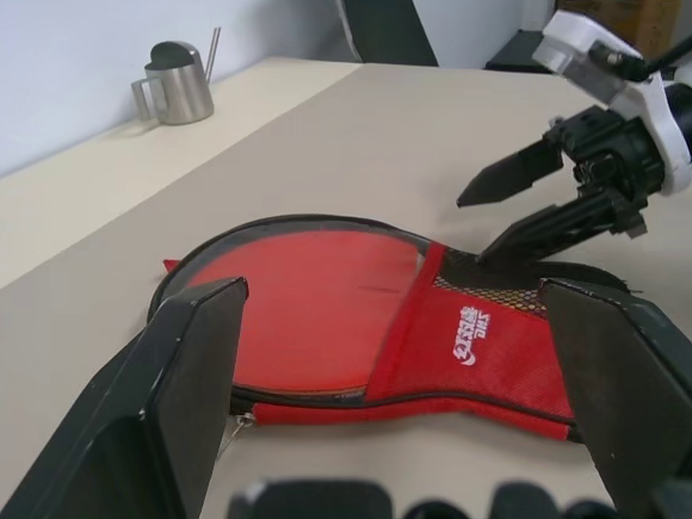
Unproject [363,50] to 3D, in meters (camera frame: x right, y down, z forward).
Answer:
(0.029, -0.369, 0.822)

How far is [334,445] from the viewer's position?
0.738ft

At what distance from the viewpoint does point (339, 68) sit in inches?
30.70

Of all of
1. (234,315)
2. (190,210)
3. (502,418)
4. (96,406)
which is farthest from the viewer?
(190,210)

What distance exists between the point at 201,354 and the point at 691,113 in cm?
27.8

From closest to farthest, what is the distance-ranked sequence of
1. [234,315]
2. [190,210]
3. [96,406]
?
1. [96,406]
2. [234,315]
3. [190,210]

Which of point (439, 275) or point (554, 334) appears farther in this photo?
point (439, 275)

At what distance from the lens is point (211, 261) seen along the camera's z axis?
1.053 ft

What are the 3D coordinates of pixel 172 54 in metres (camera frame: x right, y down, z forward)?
(-0.229, -0.270, 0.611)

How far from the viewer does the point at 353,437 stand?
8.97 inches

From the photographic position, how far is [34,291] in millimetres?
346

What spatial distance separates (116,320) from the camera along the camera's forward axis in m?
0.307

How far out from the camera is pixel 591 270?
0.938 ft

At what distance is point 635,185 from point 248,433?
23.8cm

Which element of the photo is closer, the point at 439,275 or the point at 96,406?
the point at 96,406

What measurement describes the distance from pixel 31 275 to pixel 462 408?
0.337 m

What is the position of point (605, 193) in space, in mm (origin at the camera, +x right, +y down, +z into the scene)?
(139, -35, 248)

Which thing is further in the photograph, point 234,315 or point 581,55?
point 581,55

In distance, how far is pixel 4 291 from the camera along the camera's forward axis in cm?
35.3

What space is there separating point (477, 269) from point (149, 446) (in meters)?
0.256

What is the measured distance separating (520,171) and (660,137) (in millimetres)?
94

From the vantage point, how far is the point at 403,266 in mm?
303

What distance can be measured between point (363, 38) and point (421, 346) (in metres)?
0.727
